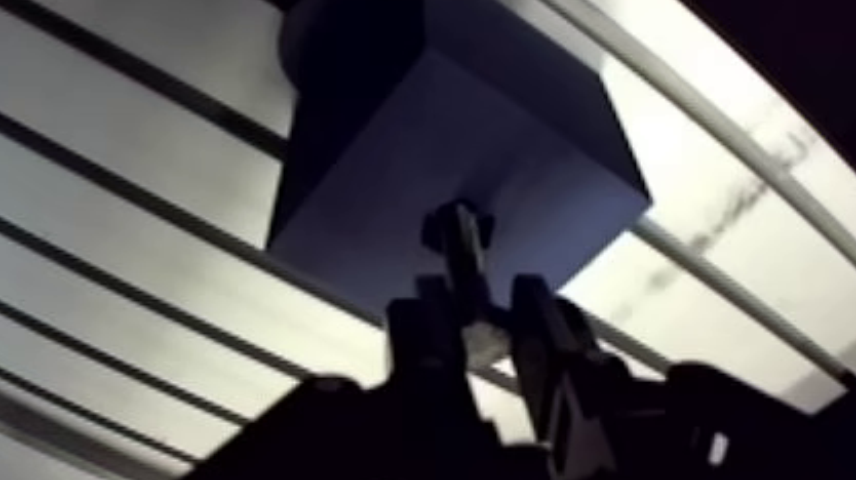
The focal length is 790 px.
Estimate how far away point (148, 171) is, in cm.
28.5
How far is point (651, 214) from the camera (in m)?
0.282
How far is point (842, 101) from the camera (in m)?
1.235
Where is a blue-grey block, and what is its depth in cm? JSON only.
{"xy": [452, 113], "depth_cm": 18.2}
